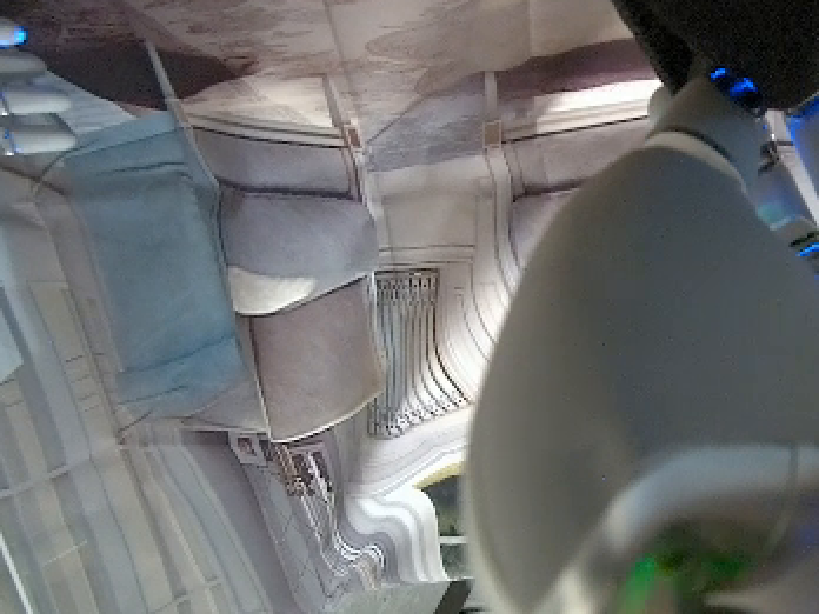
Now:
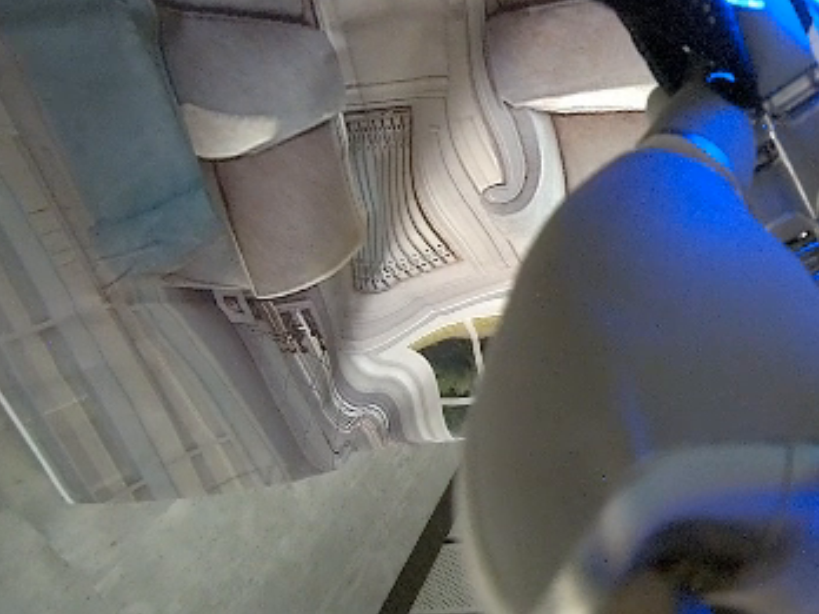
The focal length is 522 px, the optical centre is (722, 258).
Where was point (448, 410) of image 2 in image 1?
[445, 549]
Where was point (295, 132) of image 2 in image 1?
[328, 290]
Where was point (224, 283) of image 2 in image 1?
[241, 426]
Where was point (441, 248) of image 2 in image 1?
[455, 394]
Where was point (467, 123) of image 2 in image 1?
[489, 286]
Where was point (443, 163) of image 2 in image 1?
[464, 320]
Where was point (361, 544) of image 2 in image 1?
out of view
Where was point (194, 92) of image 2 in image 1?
[241, 257]
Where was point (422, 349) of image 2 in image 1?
[426, 487]
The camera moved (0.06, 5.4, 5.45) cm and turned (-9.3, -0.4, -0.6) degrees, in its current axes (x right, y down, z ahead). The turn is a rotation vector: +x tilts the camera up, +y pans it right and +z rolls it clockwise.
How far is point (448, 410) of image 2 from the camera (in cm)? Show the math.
In image 1: (445, 549)
Lens distortion: small, but non-square pixels can throw off triangulation
Depth by eye ≈ 77.6 cm
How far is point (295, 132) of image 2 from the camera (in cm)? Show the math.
In image 1: (328, 290)
Lens distortion: small, but non-square pixels can throw off triangulation
Depth by eye ≈ 56.8 cm
